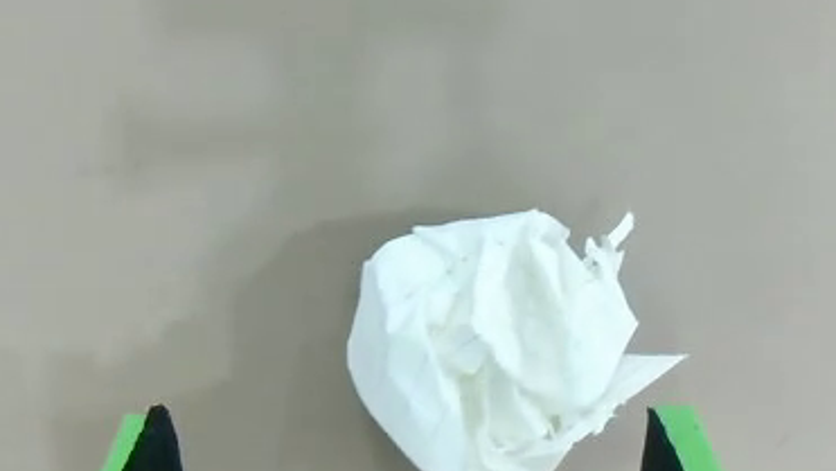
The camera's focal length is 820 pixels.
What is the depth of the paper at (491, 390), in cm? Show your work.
Real span ≈ 5.3 cm
Opposite edges: (384, 427), (627, 345)
Span in the image = √((627 - 384)² + (427 - 345)²) = 256 px
Depth = focal length · real span / span in the image = 820 · 5.3 / 256 = 17.0 cm
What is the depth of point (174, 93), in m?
0.181
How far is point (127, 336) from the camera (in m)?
0.183
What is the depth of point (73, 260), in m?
0.180
